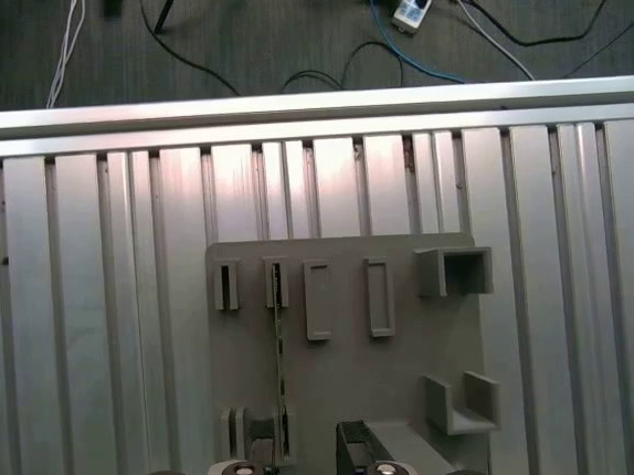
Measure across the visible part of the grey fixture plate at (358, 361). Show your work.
True size ≈ 19.1 cm
Edge pixels: (213, 388), (464, 376)
Size in pixels = √((464 - 213)² + (388 - 376)²) = 251 px
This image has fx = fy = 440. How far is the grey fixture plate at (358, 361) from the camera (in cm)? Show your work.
Distance from the camera = focal length × true size / size in pixels = 440 × 19.1 / 251 = 33.5 cm
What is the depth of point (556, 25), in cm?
123.3
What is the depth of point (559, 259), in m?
0.348
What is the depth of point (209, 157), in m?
0.345
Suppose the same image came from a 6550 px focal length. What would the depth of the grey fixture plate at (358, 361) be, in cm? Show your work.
Distance from the camera = focal length × true size / size in pixels = 6550 × 19.1 / 251 = 498.4 cm
